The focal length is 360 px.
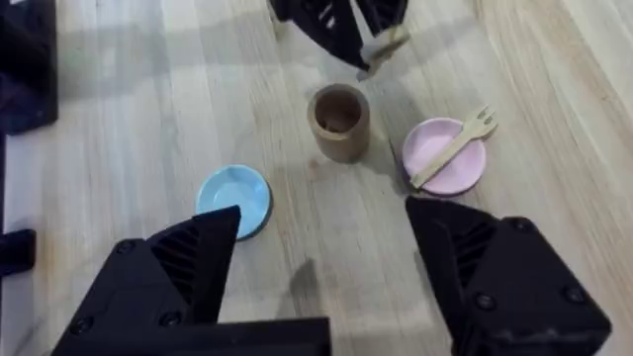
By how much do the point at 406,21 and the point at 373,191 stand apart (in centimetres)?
20.7

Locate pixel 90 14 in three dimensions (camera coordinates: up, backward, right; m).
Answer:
(0.217, -0.493, -0.314)

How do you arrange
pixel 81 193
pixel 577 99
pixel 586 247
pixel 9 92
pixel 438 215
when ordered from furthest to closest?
pixel 9 92, pixel 81 193, pixel 577 99, pixel 586 247, pixel 438 215

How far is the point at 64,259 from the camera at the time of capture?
0.394m

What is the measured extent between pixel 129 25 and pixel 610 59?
22.36 inches

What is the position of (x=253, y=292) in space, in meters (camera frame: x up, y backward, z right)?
(-0.118, -0.356, -0.066)

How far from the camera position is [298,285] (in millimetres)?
352

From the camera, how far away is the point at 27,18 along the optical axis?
0.482 metres

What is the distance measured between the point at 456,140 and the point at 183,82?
32.1 centimetres

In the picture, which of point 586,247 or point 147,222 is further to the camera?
point 147,222

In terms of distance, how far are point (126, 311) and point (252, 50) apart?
377 millimetres

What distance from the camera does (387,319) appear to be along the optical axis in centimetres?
33.2

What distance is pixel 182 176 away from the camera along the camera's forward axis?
15.88 inches

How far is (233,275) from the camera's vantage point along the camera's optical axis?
364mm

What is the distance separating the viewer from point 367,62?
0.209 m

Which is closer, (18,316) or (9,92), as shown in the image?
(18,316)

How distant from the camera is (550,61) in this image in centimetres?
38.1

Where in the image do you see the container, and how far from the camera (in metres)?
[337, 121], 0.377 metres
